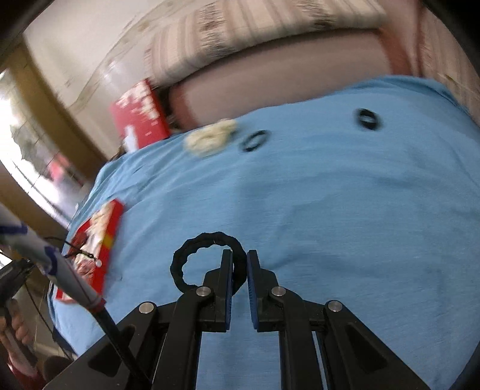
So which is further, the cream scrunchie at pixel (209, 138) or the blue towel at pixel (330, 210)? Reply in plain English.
Looks like the cream scrunchie.
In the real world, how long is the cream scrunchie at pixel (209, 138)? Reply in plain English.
Probably 11.7 cm.
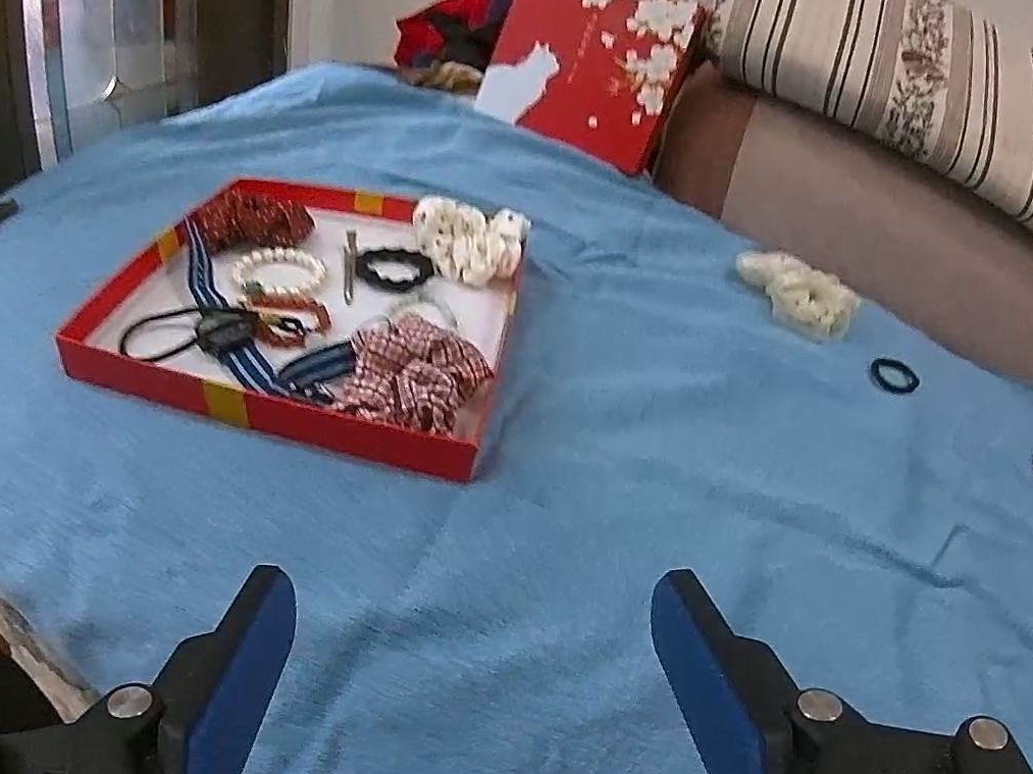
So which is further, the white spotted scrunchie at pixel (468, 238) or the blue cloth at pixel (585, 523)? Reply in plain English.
Looks like the white spotted scrunchie.
